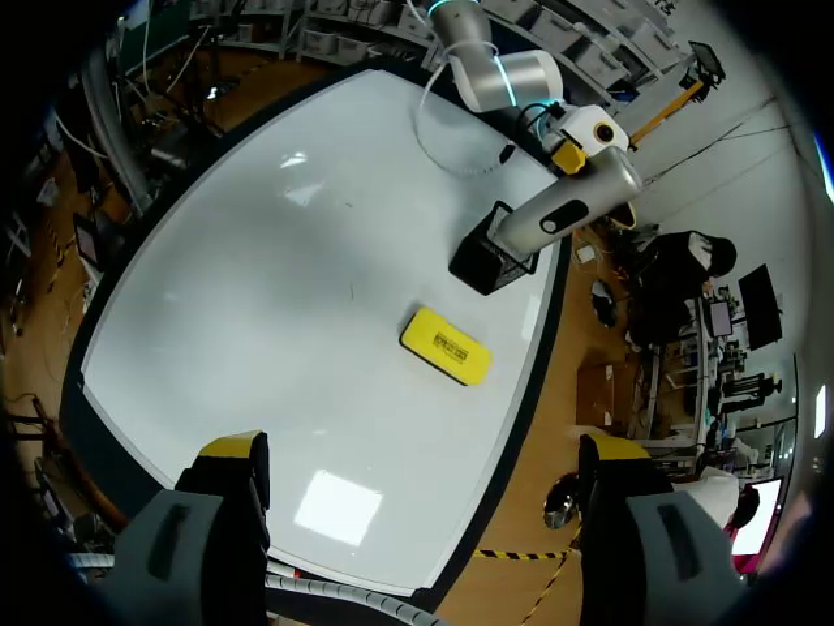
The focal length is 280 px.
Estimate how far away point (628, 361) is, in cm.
173.8
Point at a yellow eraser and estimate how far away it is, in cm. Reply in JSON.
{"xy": [430, 335], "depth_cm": 31.7}
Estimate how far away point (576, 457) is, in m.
1.340
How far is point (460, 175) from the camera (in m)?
0.439
